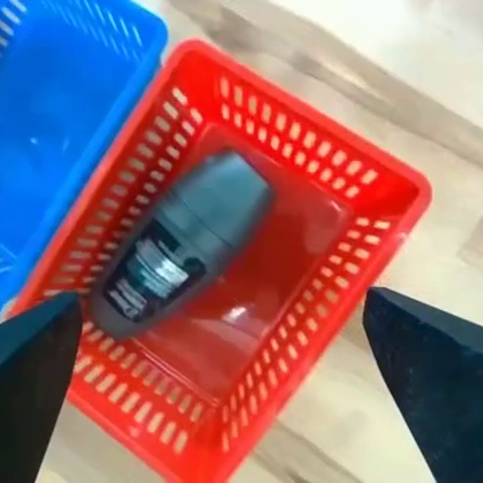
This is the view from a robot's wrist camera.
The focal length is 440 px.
### Check whether the red basket at pixel <184, 389> sits less than 200 millimetres away from the jaw tips.
yes

### Check whether the blue basket at pixel <8, 82> sits less than 100 millimetres away from the jaw tips.
no

